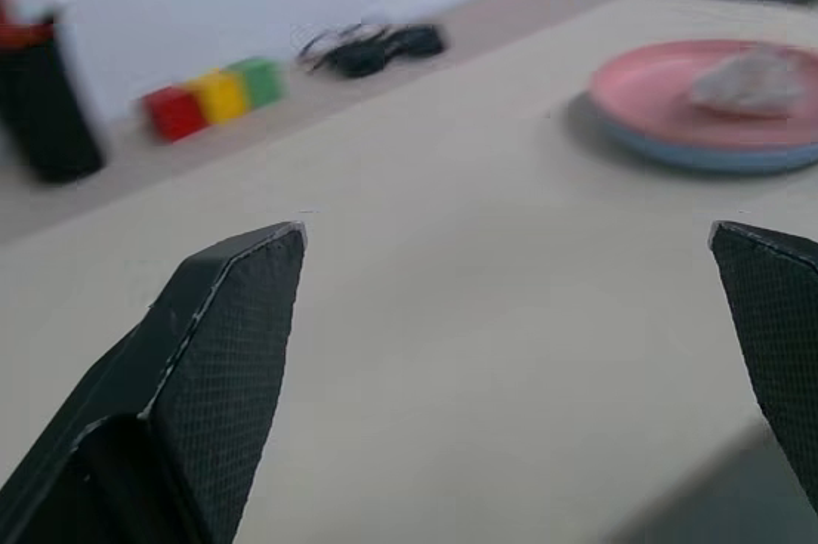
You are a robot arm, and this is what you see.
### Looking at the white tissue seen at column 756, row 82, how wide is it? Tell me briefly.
Roughly 47 mm.

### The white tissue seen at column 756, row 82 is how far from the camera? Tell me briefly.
406 mm from the camera.

